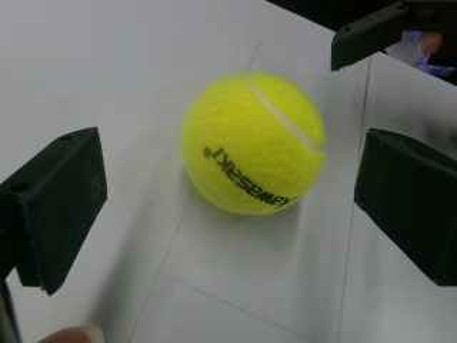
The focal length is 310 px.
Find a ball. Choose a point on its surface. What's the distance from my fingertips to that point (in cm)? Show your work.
Where the fingertips would meet: pixel (224, 158), depth ~ 10.8 cm
Ball: pixel (254, 143), depth ~ 11.8 cm
Ahead = object depth - fingertip depth = 11.8 - 10.8 = 1.0 cm
Right of the fingertips ~ 1.2 cm
Down from the fingertips ~ -0.6 cm
Total distance = sqrt(ahead**2 + right**2 + down**2) = sqrt(1.0**2 + 1.2**2 + (-0.6)**2) = 1.7 cm
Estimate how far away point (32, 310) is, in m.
0.122
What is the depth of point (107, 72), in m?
0.191
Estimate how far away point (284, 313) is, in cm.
14.8
